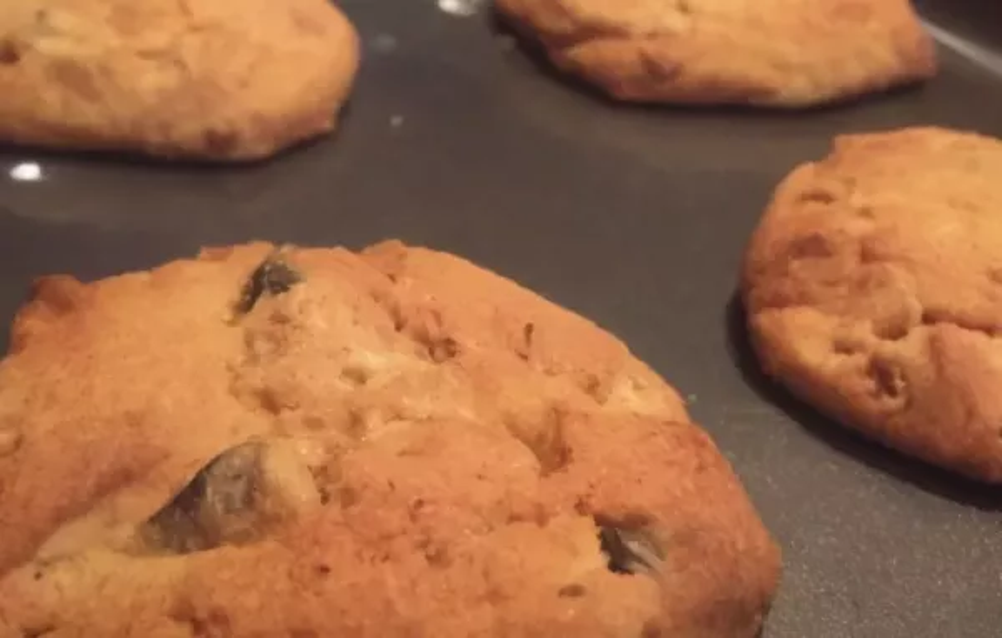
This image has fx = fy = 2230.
depth at the dark chocolate chunk at pixel (212, 505) (mm): 205
